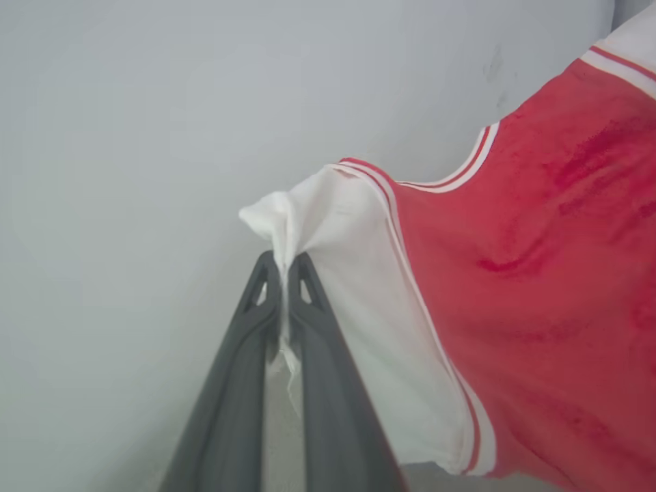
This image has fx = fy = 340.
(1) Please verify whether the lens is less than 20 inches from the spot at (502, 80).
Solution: No
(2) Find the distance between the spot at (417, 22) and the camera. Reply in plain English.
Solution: The distance from the camera to the spot at (417, 22) is 19.7 inches.
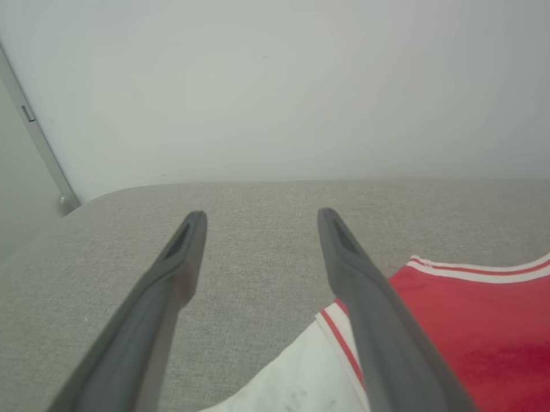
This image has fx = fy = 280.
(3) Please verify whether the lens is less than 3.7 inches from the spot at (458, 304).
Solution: No
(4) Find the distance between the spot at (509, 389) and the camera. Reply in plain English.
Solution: The distance from the camera to the spot at (509, 389) is 5.8 inches.
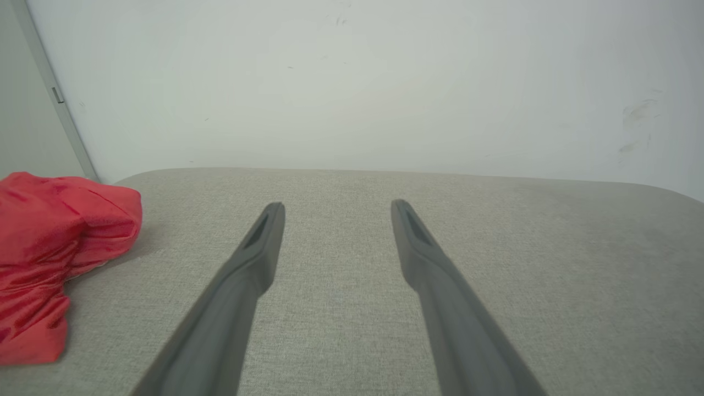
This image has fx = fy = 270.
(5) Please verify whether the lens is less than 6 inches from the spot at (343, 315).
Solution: No
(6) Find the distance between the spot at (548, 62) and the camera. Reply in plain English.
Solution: The distance from the camera to the spot at (548, 62) is 22.8 inches.
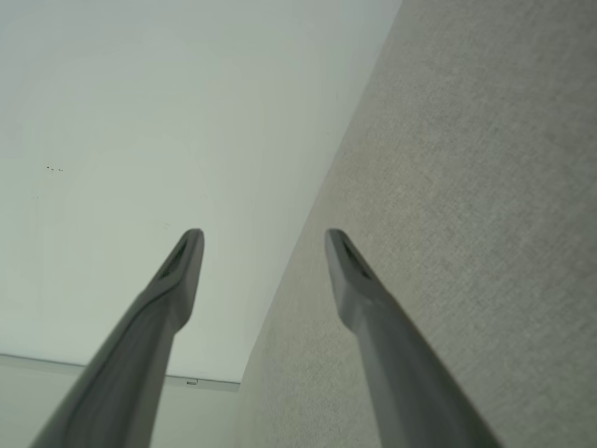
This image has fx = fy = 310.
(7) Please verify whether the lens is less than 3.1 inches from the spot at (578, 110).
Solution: No
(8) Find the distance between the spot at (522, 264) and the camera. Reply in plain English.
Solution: The distance from the camera to the spot at (522, 264) is 6.1 inches.
